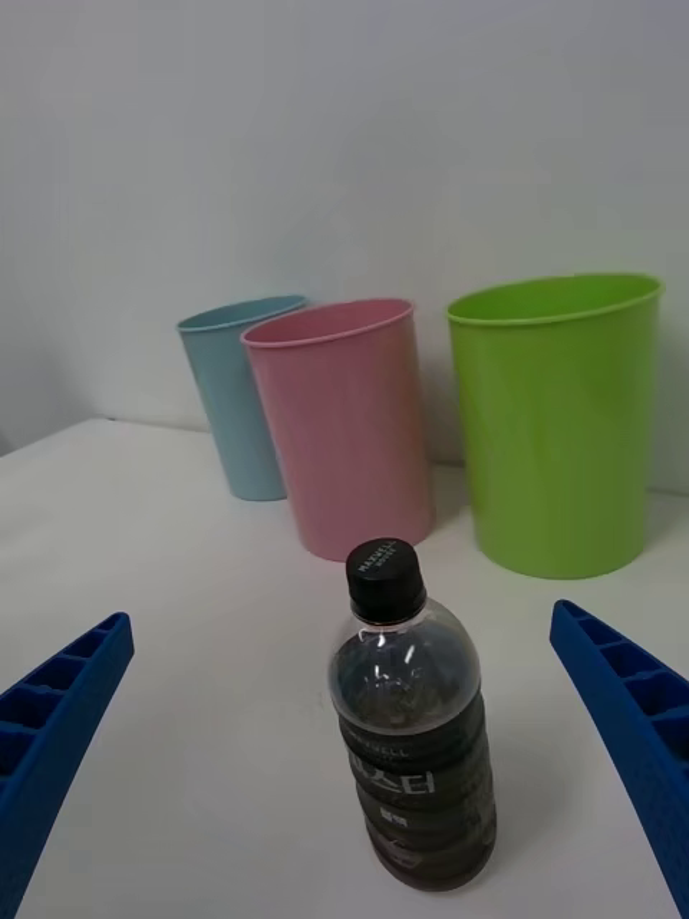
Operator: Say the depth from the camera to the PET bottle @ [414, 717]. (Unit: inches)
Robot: 8.9in
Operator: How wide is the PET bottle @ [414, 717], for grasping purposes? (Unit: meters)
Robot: 0.064m
